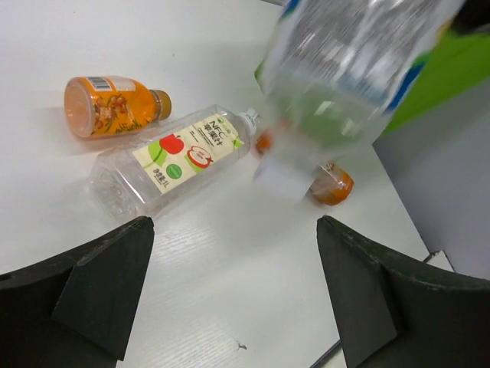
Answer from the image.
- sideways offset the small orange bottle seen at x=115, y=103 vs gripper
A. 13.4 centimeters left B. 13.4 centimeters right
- A. 13.4 centimeters left
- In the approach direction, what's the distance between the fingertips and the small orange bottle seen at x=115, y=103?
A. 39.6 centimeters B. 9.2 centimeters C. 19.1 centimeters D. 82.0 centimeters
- C. 19.1 centimeters
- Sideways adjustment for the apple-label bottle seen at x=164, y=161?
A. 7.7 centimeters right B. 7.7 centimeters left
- B. 7.7 centimeters left
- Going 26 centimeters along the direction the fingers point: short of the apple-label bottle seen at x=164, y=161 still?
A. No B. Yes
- A. No
